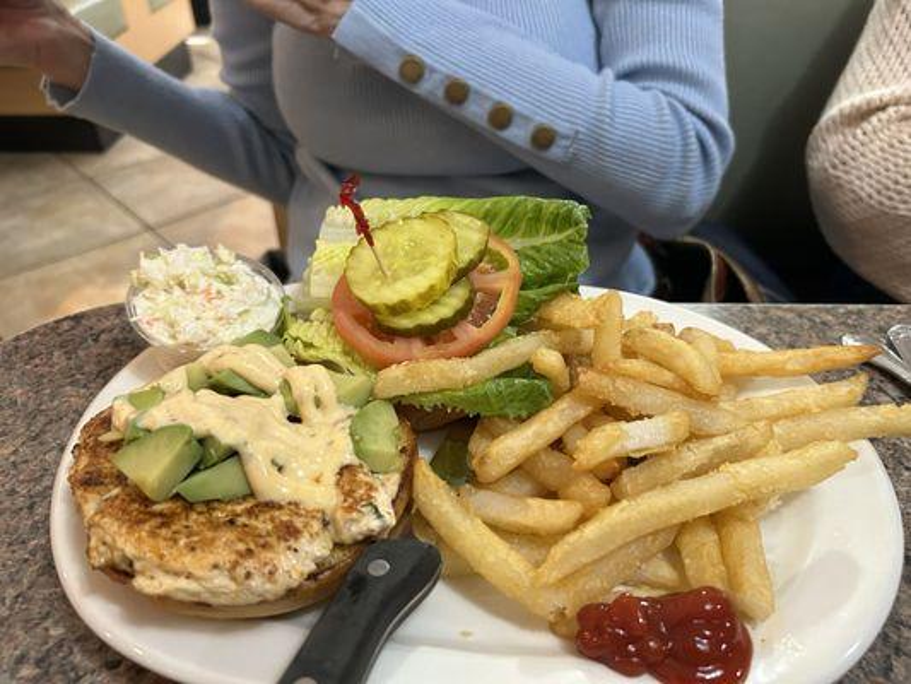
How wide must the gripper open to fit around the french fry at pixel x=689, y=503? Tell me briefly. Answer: I'd say 0.013 metres.
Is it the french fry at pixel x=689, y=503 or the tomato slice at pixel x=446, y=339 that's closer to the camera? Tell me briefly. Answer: The french fry is nearer the lens.
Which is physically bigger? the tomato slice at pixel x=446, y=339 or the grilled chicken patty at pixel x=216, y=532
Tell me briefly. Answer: I think the grilled chicken patty.
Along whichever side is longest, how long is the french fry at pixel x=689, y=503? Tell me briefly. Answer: It measures roughly 0.118 metres.
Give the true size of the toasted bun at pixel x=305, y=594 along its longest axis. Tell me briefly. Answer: My estimate is 0.115 metres.
